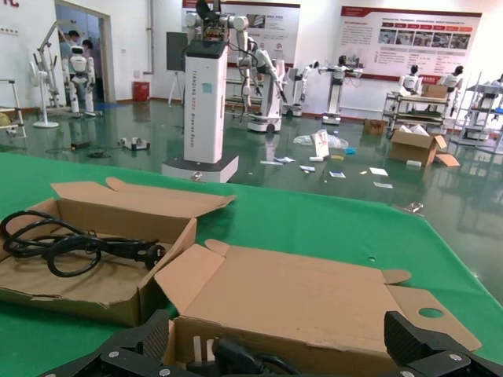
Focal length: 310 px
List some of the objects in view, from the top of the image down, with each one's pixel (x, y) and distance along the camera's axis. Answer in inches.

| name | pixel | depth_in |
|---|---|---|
| white humanoid robot | [78, 70] | 206.6 |
| white standing fan | [37, 78] | 188.7 |
| white humanoid robot | [453, 81] | 218.8 |
| white humanoid robot | [410, 84] | 229.9 |
| red box | [141, 90] | 274.7 |
| white humanoid robot | [295, 110] | 269.3 |
| white humanoid robot | [332, 116] | 260.5 |
| white humanoid robot | [269, 118] | 221.1 |
| clear plastic bag | [334, 142] | 198.0 |
| white mobile robot | [135, 144] | 155.0 |
| open brown cardboard box | [405, 147] | 173.5 |
| white mobile robot | [203, 158] | 104.4 |
| black power cable | [149, 253] | 16.6 |
| open brown cardboard box | [119, 290] | 15.3 |
| open brown cardboard box | [321, 316] | 12.7 |

